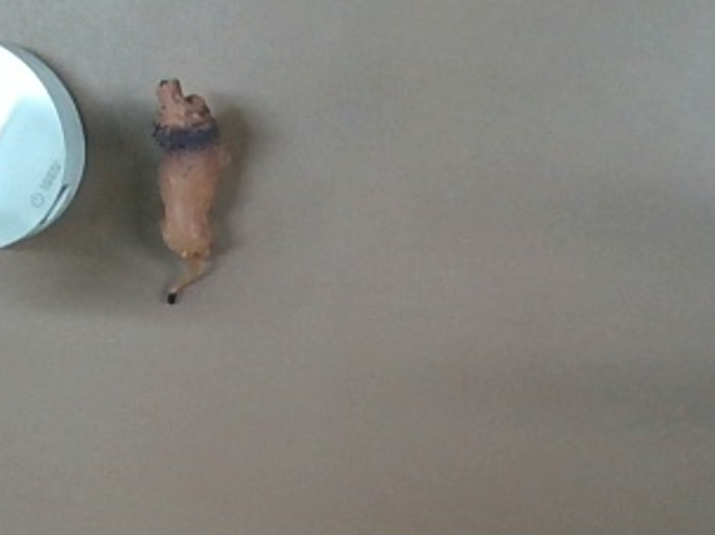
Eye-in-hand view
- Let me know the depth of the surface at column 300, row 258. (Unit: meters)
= 0.551
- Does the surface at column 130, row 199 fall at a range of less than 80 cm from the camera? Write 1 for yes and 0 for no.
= 1
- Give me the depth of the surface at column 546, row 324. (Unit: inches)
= 21.9
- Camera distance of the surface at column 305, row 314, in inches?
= 21.9
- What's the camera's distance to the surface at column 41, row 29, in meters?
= 0.530
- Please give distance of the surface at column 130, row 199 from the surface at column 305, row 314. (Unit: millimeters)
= 123
